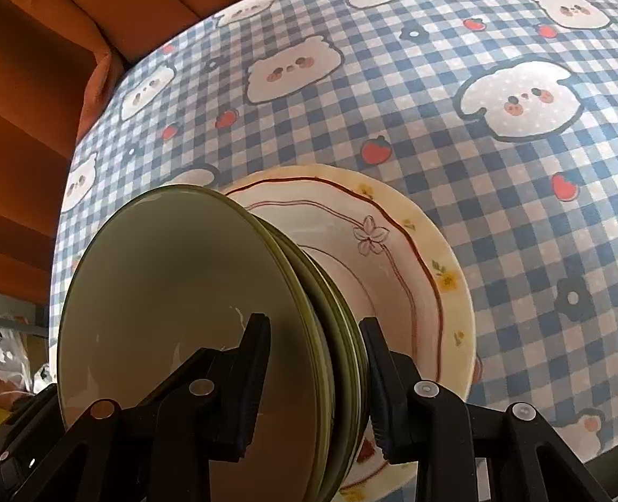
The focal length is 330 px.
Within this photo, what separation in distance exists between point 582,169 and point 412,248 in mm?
158

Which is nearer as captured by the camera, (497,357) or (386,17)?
(497,357)

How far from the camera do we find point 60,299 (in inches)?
12.68

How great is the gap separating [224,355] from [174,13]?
490 mm

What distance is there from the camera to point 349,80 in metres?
0.26

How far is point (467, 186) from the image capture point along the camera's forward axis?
0.652ft

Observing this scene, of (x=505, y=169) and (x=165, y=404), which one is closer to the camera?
(x=165, y=404)

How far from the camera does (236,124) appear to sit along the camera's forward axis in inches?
11.28

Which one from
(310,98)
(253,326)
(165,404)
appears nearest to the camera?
(165,404)

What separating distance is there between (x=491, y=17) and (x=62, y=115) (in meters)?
0.65

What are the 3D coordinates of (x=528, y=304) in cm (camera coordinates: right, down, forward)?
(13.3, 3.3, 16.5)

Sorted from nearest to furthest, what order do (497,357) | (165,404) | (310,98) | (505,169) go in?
1. (165,404)
2. (497,357)
3. (505,169)
4. (310,98)

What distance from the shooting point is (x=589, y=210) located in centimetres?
16.2

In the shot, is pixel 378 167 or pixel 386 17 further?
pixel 386 17

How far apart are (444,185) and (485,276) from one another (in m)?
0.07

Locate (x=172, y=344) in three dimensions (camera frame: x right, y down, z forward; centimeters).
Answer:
(-6.2, 4.2, 13.6)

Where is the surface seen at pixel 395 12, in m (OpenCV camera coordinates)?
(0.089, -0.246, 0.267)

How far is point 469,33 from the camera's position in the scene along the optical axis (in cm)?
23.1

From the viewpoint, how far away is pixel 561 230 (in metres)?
0.17

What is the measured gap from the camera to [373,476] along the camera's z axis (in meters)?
0.13

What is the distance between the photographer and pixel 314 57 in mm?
281

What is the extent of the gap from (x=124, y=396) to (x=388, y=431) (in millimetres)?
120

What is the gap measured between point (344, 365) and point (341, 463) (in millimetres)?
30
